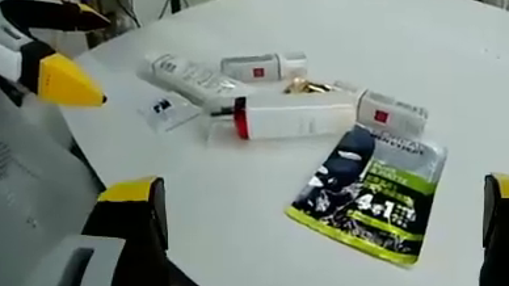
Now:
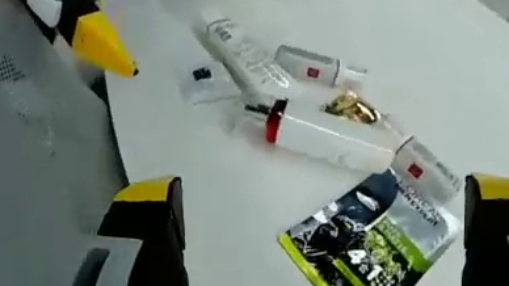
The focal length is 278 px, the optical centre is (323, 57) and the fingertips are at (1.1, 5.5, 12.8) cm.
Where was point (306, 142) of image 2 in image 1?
[275, 125]
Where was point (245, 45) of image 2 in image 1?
[191, 68]
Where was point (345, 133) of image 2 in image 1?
[305, 104]
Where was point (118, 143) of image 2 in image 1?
[102, 183]
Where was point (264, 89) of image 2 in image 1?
[222, 95]
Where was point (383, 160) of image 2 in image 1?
[349, 116]
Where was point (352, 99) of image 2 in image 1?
[301, 83]
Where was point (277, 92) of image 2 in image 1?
[234, 94]
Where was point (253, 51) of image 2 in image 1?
[200, 72]
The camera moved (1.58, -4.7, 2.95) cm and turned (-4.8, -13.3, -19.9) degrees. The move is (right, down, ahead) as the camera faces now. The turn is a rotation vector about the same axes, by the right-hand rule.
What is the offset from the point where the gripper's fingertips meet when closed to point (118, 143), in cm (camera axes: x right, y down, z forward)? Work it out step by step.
In image 1: (102, 183)
Lens distortion: too large to triangulate
Estimated depth ≈ 21.4 cm
Right of the camera ≈ -20.6 cm
Down from the camera ≈ 8.7 cm
Offset = (right, down, depth) - fingertips = (-20.6, 8.7, 21.4) - (1.1, 5.5, 12.8) = (-21.7, 3.2, 8.6) cm
Would closing now pinch that exact spot? no
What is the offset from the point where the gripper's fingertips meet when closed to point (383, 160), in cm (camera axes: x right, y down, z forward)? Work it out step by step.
In image 1: (349, 116)
Lens distortion: too large to triangulate
Estimated depth ≈ 25.8 cm
Right of the camera ≈ 6.0 cm
Down from the camera ≈ 10.3 cm
Offset = (right, down, depth) - fingertips = (6.0, 10.3, 25.8) - (1.1, 5.5, 12.8) = (4.9, 4.8, 13.0) cm
Would closing now pinch that exact spot? no
